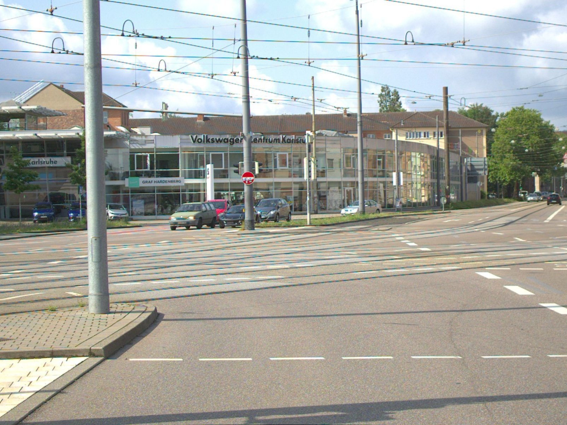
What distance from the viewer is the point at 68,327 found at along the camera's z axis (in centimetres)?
1374

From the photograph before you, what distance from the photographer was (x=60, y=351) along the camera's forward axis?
11.9 metres

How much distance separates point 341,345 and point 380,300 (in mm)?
5584

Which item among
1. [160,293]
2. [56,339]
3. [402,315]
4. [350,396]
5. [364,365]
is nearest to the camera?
[350,396]

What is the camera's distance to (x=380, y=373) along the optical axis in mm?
11005

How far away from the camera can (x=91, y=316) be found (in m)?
15.0

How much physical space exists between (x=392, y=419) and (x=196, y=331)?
5993mm

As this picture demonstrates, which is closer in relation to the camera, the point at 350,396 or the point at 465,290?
the point at 350,396

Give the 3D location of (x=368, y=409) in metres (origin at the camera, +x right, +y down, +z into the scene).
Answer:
(0.64, 1.48, 9.15)

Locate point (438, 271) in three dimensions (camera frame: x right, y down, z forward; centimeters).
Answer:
(311, 118, 2441)

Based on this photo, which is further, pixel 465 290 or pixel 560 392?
pixel 465 290

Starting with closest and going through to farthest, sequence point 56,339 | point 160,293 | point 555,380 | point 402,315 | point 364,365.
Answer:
1. point 555,380
2. point 364,365
3. point 56,339
4. point 402,315
5. point 160,293

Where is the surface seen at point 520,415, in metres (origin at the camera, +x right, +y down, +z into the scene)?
(1.74, 1.49, 8.95)

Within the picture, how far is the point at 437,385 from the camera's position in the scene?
405 inches

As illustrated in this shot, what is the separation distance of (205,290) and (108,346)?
8281 millimetres

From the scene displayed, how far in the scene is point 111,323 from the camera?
14138 mm

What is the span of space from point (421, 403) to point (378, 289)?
11.1m

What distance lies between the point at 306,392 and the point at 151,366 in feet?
6.70

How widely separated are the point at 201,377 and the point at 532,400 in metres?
2.93

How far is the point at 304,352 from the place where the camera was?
12.5m

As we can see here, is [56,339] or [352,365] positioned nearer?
[352,365]

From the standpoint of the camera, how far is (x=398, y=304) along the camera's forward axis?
18118 mm

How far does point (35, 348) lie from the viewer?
11.9 meters
